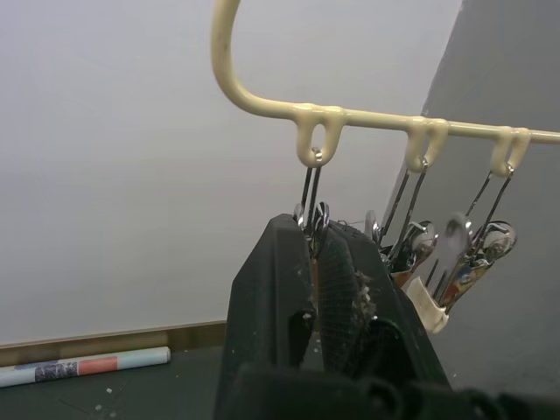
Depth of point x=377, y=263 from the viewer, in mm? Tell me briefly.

The distance from the camera to point x=377, y=263 is 75 mm.

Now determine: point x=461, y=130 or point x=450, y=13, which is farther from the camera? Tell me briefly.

Comparing how far point x=461, y=130 and point x=450, y=13 are from the camera, the farther is point x=450, y=13.

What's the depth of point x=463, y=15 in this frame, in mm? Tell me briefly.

The depth of point x=463, y=15 is 782 mm.

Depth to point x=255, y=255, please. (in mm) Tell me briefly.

The camera sees point x=255, y=255 at a depth of 80 mm.

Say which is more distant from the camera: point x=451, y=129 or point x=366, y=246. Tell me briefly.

For point x=451, y=129 versus point x=366, y=246, the deeper object is point x=451, y=129.

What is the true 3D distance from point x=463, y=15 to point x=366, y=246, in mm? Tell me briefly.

The 3D distance between point x=463, y=15 and point x=366, y=246 comes to 932 mm.

